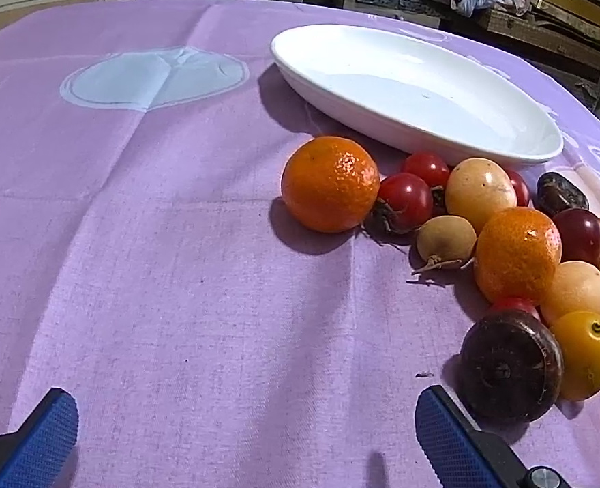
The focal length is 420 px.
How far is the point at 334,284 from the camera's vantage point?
182 mm

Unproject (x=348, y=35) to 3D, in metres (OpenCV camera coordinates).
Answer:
(0.055, -0.217, 0.397)

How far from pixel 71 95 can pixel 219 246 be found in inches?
8.83

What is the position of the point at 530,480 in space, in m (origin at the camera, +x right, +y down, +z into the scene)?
(0.050, 0.047, 0.067)

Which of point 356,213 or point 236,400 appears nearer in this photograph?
point 236,400

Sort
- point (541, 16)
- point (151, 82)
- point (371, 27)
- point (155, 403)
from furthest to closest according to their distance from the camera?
point (541, 16) > point (371, 27) > point (151, 82) > point (155, 403)

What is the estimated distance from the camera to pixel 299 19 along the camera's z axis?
555 mm

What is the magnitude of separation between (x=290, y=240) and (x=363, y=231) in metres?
0.04

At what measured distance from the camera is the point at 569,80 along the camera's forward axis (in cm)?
131.5

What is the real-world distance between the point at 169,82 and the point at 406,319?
0.27 m

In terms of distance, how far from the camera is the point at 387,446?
13.1 cm

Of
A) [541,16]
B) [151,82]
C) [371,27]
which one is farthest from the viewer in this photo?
[541,16]

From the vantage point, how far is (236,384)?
0.14 meters

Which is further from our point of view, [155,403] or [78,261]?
[78,261]

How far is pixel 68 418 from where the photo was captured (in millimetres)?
95

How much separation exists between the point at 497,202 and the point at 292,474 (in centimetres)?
16.0

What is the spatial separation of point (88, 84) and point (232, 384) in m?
0.30

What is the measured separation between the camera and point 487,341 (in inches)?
5.44

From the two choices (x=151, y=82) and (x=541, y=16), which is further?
(x=541, y=16)

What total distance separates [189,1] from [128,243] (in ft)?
1.91

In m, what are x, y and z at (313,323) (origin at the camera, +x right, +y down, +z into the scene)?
(0.006, 0.031, 0.165)

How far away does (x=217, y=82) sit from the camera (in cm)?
33.2

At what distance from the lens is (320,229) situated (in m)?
0.19
